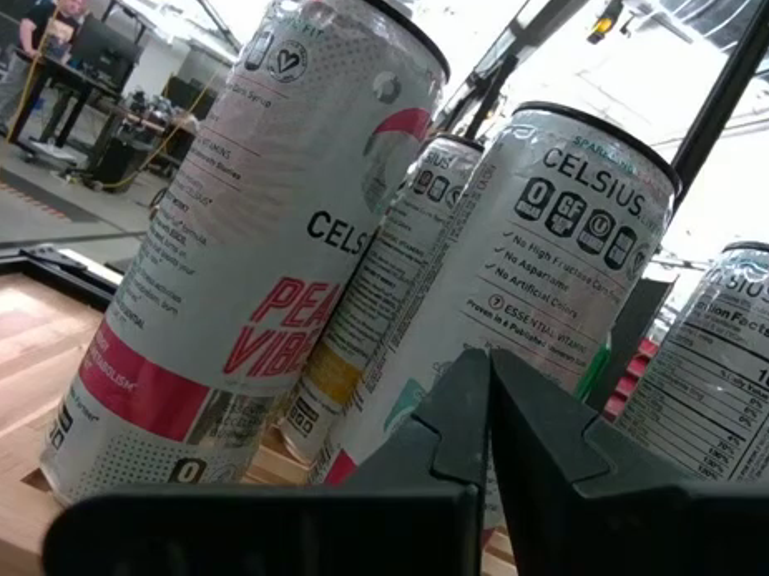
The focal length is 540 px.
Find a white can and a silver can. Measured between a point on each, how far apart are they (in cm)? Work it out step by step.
White can: pixel (314, 128), depth ≈ 13.4 cm
Silver can: pixel (562, 216), depth ≈ 13.7 cm
Offset in the image plane ≈ 6.6 cm
Depth offset = 13.7 - 13.4 = 0.3 cm
Total distance = √(offset in the image plane² + depth offset²) = √(6.6² + 0.3²) = 6.6 cm
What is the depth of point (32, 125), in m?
4.818
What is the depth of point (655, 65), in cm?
361.1
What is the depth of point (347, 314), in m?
0.181
